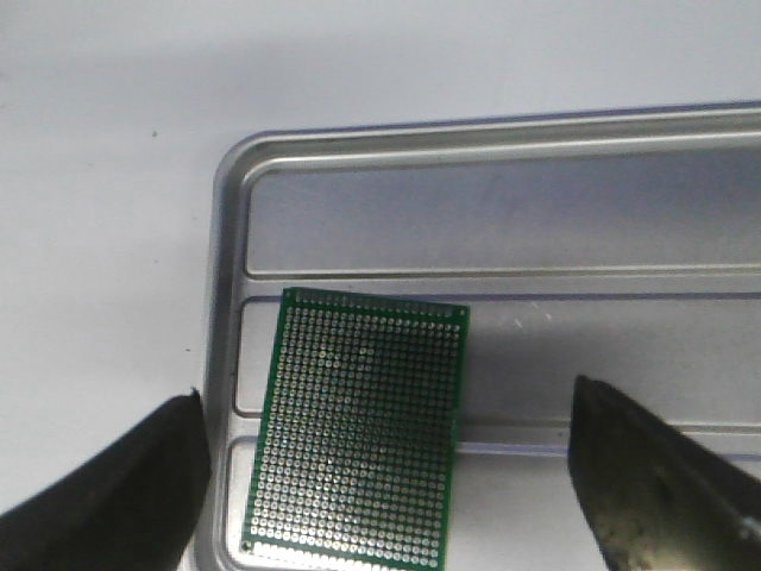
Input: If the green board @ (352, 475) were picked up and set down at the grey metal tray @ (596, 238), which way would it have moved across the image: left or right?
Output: right
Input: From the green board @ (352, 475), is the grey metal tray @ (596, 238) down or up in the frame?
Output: up
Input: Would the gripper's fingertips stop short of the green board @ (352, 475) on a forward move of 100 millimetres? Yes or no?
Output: no
